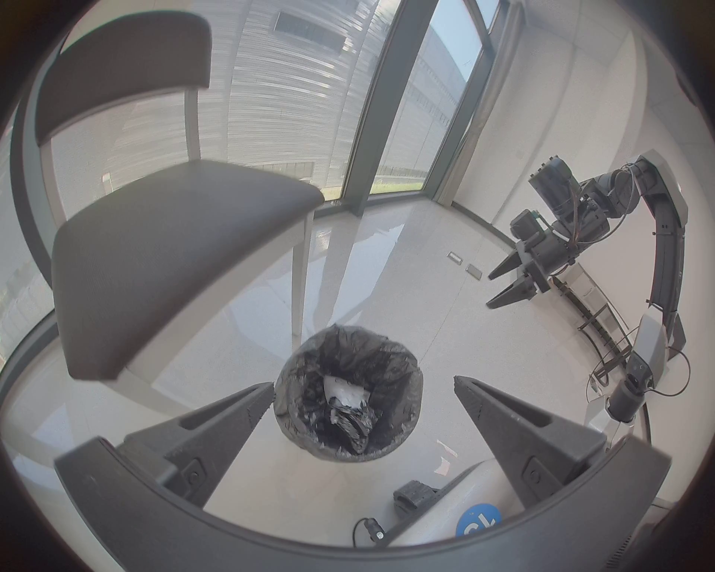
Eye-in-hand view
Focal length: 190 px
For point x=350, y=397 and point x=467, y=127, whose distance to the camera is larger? point x=467, y=127
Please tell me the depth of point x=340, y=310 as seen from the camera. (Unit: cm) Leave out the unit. 70.0
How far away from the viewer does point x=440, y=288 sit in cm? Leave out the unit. 96.3
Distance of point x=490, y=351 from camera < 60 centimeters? No
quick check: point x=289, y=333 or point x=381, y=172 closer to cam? point x=289, y=333
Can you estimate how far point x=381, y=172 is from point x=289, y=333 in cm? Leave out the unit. 139.7
